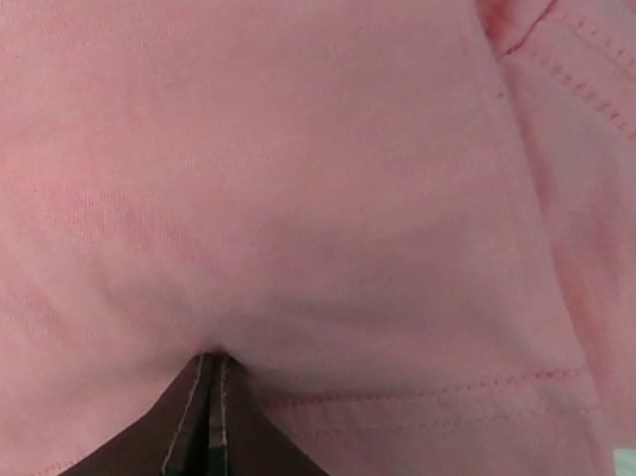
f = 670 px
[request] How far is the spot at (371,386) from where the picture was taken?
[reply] Roughly 13.1 cm.
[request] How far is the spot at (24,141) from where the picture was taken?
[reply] Roughly 13.8 cm.
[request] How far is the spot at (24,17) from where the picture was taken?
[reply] Roughly 13.6 cm.
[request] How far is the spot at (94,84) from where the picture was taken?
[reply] Roughly 13.3 cm.
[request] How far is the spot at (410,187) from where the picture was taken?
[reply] Roughly 12.2 cm.
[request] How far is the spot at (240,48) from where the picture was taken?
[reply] Roughly 12.6 cm.
